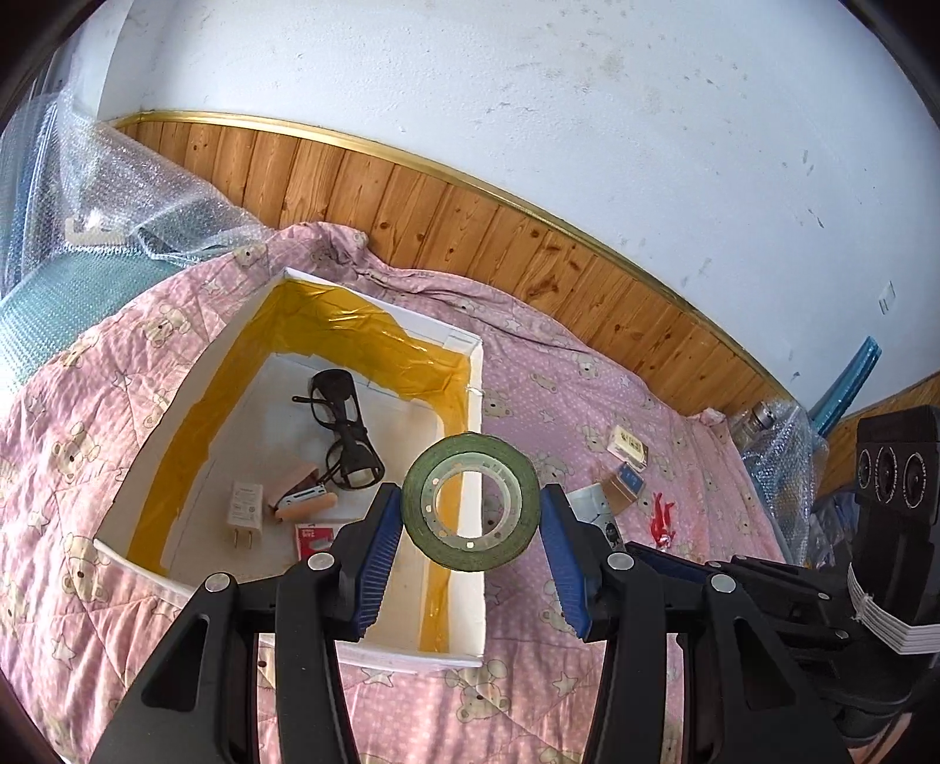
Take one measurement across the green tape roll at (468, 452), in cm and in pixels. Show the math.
Real size: about 5.0 cm
Edges: (471, 432), (471, 571)
Apparent size = 571 - 432 = 139 px
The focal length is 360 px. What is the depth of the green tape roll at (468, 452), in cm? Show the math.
Distance from the camera = focal length * real size / apparent size = 360 * 5.0 / 139 = 12.9 cm
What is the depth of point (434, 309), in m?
0.575
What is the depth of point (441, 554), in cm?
11.7
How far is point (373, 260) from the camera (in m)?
0.582
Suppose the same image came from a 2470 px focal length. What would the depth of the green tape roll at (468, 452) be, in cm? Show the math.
Distance from the camera = focal length * real size / apparent size = 2470 * 5.0 / 139 = 88.8 cm
